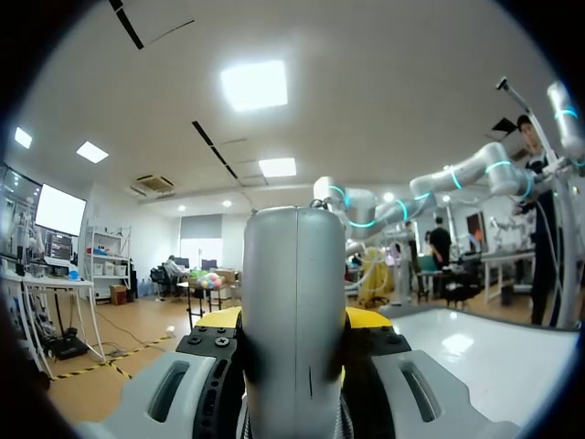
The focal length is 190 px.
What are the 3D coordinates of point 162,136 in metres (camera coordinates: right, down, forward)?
(-1.840, -1.225, 1.962)

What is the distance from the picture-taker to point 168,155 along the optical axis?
2439 mm

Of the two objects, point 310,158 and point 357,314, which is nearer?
point 357,314

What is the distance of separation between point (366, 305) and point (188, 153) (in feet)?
13.67

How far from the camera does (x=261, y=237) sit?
3.14 inches

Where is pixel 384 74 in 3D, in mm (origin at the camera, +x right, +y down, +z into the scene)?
(884, -1538, 1359)

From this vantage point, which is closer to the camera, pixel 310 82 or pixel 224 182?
pixel 310 82

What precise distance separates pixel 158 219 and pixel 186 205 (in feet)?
3.52

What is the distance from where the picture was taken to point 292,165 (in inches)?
128.56

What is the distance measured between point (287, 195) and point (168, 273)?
3.52m

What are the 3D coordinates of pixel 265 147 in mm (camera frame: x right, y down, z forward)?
(-468, -1167, 2685)

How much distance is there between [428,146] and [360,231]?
120.69 inches

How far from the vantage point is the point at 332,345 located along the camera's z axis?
7.3 cm

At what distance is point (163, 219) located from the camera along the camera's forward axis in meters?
4.55

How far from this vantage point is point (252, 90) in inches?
58.85

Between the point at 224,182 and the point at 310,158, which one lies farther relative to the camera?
the point at 224,182

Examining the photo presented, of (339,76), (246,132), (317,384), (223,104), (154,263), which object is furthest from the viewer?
(154,263)

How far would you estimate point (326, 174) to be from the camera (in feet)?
11.98

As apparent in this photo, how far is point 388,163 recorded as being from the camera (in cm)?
316.4

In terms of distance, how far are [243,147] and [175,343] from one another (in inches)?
109.70

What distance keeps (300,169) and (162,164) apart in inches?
98.75

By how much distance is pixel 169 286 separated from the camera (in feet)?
12.94

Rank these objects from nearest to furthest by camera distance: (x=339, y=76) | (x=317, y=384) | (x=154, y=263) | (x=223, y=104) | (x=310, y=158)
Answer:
(x=317, y=384), (x=339, y=76), (x=223, y=104), (x=310, y=158), (x=154, y=263)
